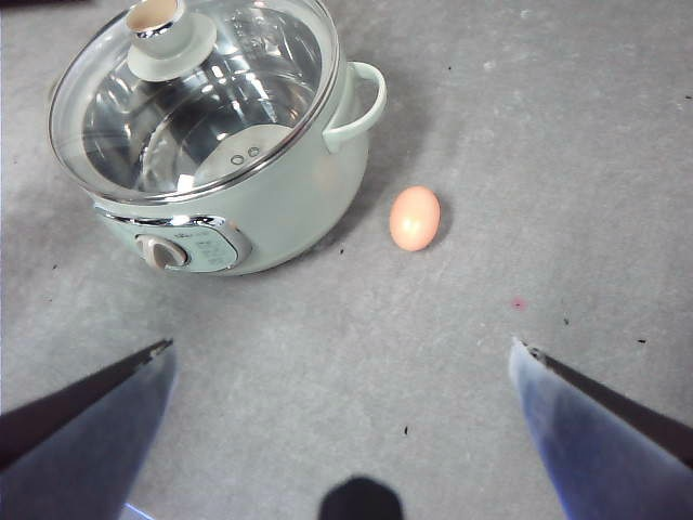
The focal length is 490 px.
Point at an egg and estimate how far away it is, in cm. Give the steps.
Pixel: (416, 218)
Edges: (415, 185), (415, 250)
Span in pixels = 250 − 185 = 65 px
True span ≈ 5.6 cm
Distance from the camera = focal length × true span ÷ span in pixels = 490 × 5.6 ÷ 65 = 42.2 cm
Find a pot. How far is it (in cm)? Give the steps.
Pixel: (282, 206)
Edges: (105, 222), (335, 28)
Span in pixels = √((335 − 105)² + (222 − 28)²) = 301 px
True span ≈ 22.7 cm
Distance from the camera = focal length × true span ÷ span in pixels = 490 × 22.7 ÷ 301 = 37.0 cm
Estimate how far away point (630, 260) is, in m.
0.386
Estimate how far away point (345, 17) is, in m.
0.579
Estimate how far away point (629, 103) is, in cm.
45.0
